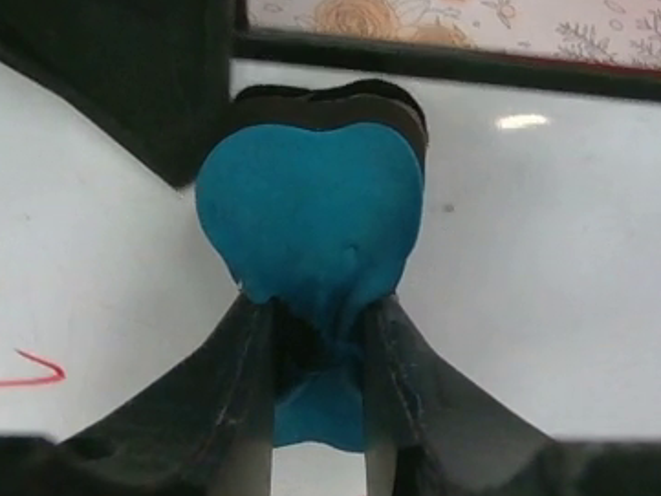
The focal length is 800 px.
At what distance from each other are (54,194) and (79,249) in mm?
13

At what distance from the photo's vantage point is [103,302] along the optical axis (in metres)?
0.17

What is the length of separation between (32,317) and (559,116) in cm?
11.4

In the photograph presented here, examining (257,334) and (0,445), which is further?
(257,334)

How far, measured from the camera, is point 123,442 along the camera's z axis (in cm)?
7.7

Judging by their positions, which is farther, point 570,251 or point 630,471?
point 570,251

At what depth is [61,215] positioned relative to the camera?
154mm

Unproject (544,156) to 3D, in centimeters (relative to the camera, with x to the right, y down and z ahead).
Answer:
(4.1, -1.8, 15.3)

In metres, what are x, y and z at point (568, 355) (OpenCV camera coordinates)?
(0.055, 0.025, 0.186)

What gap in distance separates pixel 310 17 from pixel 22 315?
0.24 metres

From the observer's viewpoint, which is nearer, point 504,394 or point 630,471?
point 630,471

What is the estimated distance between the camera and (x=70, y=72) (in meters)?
0.13

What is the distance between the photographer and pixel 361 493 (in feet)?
0.68

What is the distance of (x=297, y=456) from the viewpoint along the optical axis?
7.78 inches

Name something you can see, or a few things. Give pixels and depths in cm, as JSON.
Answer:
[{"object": "blue eraser", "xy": [310, 211], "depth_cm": 12.5}]

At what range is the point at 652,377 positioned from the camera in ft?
0.63

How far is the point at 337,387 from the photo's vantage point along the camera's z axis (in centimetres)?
14.1
